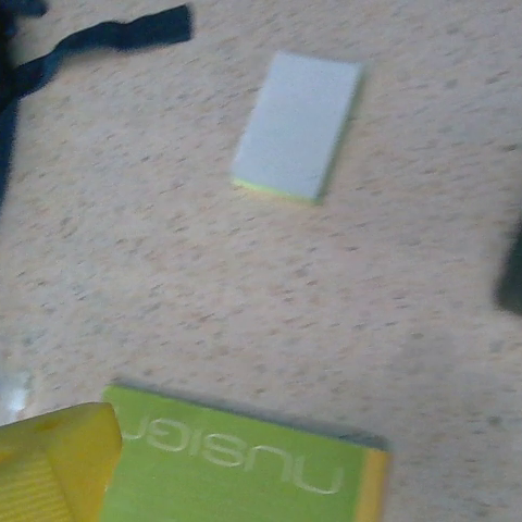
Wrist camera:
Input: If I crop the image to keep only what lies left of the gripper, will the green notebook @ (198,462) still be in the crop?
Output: yes
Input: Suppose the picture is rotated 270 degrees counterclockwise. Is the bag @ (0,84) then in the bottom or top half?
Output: top
